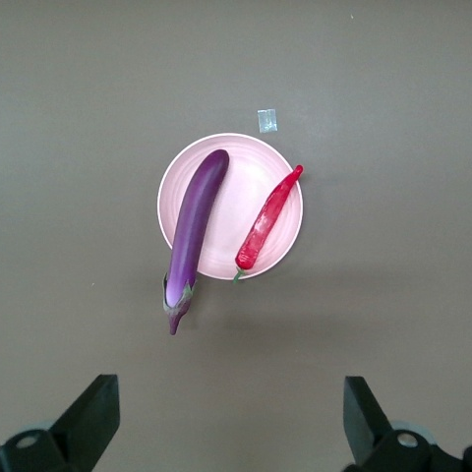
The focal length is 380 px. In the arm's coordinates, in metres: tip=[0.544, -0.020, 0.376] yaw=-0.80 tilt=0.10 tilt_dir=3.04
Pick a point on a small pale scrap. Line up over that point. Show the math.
Small pale scrap: at (267, 120)
Spot straight below the gripper: (269, 245)
Offset right in the image ≈ 0.000 m
Offset up in the image ≈ 0.168 m
Image right, in the arm's axes = (cos(yaw), sin(yaw)) = (cos(-0.80), sin(-0.80)) = (0.697, -0.717)
Image up, in the arm's axes = (-sin(yaw), cos(yaw)) = (0.717, 0.697)
Move = offset right × image right + offset up × image up = 0.000 × (0.697, -0.717) + 0.168 × (0.717, 0.697) = (0.120, 0.117) m
New position = tip + move = (0.544, -0.020) + (0.120, 0.117) = (0.664, 0.097) m
Length of the move = √(0.120² + 0.117²) = 0.168 m
Lined up before moving (within 0.02 m)? 0.168 ≥ 0.02, so no
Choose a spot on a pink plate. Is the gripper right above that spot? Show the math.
Pink plate: at (240, 188)
Spot straight below the gripper: (269, 245)
Offset right in the image ≈ -0.039 m
Offset up in the image ≈ 0.078 m
Image right, in the arm's axes = (cos(yaw), sin(yaw)) = (cos(-0.80), sin(-0.80)) = (0.697, -0.717)
Image up, in the arm's axes = (-sin(yaw), cos(yaw)) = (0.717, 0.697)
Move = offset right × image right + offset up × image up = -0.039 × (0.697, -0.717) + 0.078 × (0.717, 0.697) = (0.029, 0.082) m
New position = tip + move = (0.544, -0.020) + (0.029, 0.082) = (0.573, 0.062) m
Length of the move = √(0.029² + 0.082²) = 0.087 m
Lined up (within 0.02 m)? 0.087 ≥ 0.02, so no
